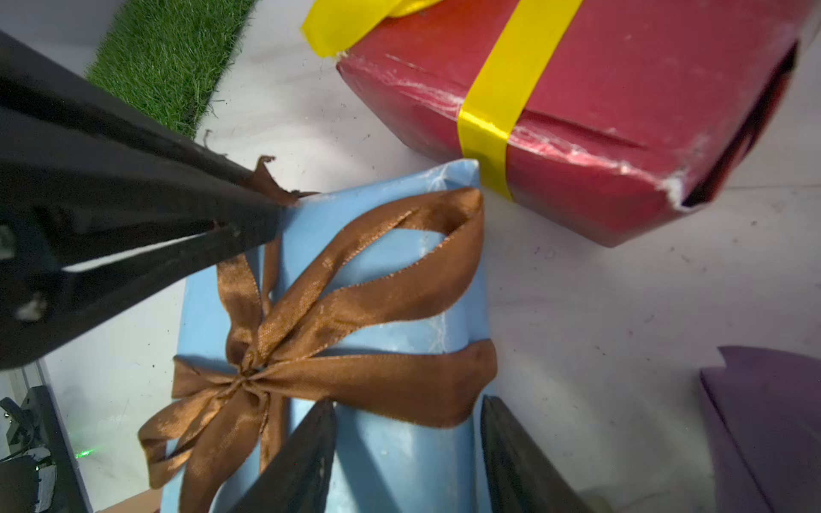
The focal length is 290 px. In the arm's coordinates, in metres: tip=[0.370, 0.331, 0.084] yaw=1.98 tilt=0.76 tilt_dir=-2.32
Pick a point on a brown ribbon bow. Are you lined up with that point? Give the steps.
Brown ribbon bow: at (356, 284)
Where the gripper would land if it went straight down: (407, 414)
Gap right in the image ≈ -0.012 m
Gap up in the image ≈ 0.039 m
Image right, in the arm's axes = (cos(yaw), sin(yaw)) = (cos(1.98), sin(1.98)) = (-0.398, 0.917)
Image up, in the arm's axes = (-sin(yaw), cos(yaw)) = (-0.917, -0.398)
Move = gap right · image right + gap up · image up = -0.012 · (-0.398, 0.917) + 0.039 · (-0.917, -0.398) = (-0.031, -0.027) m
New position = tip + move = (0.370, 0.331) + (-0.031, -0.027) = (0.339, 0.304) m
Distance to move = √((-0.031)² + (-0.027)²) = 0.041 m
Lined up (within 0.02 m)? 0.041 ≥ 0.02, so no
